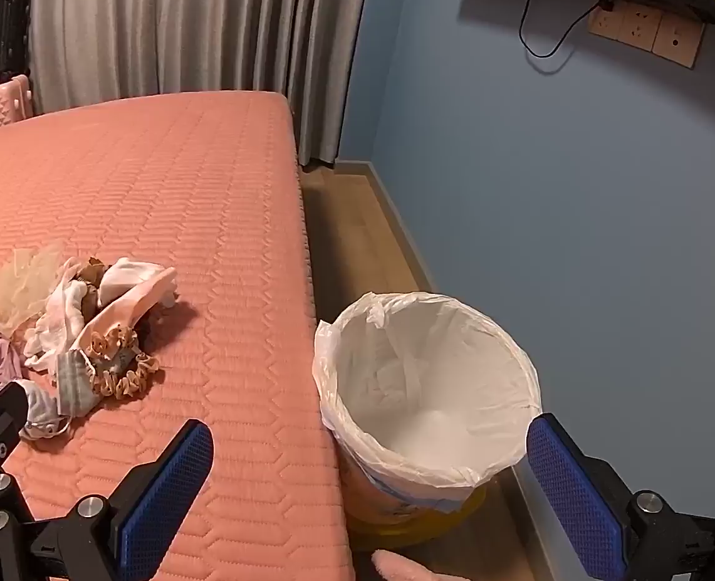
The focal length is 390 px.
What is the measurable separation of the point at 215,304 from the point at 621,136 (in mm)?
648

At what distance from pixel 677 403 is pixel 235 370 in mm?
588

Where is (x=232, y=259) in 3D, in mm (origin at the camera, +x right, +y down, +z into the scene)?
(-162, -41, 486)

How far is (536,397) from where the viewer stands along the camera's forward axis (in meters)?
0.37

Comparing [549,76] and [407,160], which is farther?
[407,160]

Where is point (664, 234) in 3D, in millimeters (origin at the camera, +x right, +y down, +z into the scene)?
(443, -91, 428)

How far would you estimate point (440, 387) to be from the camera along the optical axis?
529mm

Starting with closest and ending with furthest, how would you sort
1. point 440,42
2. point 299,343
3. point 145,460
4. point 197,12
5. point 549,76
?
1. point 145,460
2. point 299,343
3. point 549,76
4. point 440,42
5. point 197,12

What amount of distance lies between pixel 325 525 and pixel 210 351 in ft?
0.67

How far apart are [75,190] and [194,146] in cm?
28.1

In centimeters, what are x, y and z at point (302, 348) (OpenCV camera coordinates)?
(-5.8, 6.1, 40.4)

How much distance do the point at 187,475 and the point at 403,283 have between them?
1.22 meters

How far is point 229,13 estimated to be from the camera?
48.63 inches

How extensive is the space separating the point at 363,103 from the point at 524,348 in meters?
1.37

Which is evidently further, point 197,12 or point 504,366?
point 197,12

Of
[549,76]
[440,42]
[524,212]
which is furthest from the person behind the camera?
[440,42]

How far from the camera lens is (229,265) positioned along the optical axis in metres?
0.47

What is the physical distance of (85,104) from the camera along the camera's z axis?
1.31 meters

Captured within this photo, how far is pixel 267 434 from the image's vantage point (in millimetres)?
321

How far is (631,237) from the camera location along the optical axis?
0.49 m

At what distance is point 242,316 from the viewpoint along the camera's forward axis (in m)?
0.42

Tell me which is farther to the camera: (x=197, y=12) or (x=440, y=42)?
(x=197, y=12)

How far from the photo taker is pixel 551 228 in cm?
68.2
